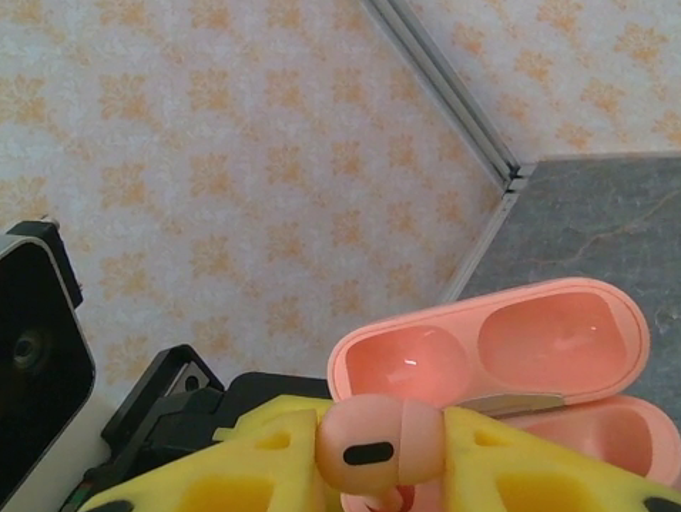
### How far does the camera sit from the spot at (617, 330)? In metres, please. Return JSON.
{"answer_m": 0.094}

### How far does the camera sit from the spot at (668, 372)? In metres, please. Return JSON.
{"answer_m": 0.500}

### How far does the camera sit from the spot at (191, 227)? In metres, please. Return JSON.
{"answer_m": 0.648}

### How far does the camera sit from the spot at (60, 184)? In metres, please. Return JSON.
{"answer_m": 0.573}

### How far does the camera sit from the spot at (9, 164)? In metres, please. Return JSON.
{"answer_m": 0.549}

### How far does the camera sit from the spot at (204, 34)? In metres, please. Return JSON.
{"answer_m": 0.630}

